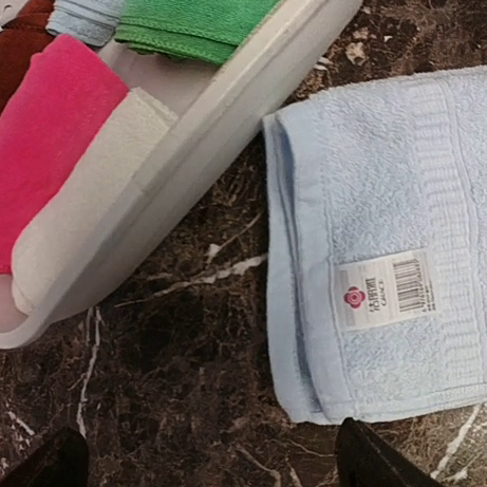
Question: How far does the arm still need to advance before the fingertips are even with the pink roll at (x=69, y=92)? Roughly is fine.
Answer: Measured along the approach axis, the fingertips are short of the pink roll at (x=69, y=92) by 144mm.

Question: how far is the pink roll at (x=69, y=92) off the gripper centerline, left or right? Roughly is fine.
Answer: The left/right gap between the gripper fingers and the pink roll at (x=69, y=92) measures 81mm left.

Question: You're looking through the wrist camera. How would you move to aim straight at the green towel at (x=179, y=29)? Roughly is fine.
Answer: Before approaching the green towel at (x=179, y=29), the arm must first move 17mm left and 129mm up.

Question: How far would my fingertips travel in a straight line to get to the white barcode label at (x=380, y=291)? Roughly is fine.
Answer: The white barcode label at (x=380, y=291) sits 103mm from the gripper's fingertips.

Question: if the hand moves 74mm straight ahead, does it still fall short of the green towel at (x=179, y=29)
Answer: Yes

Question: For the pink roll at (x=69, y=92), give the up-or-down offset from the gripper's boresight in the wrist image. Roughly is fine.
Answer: In the wrist camera image, the vertical offset of the pink roll at (x=69, y=92) from the gripper's pointing line is 97mm up.

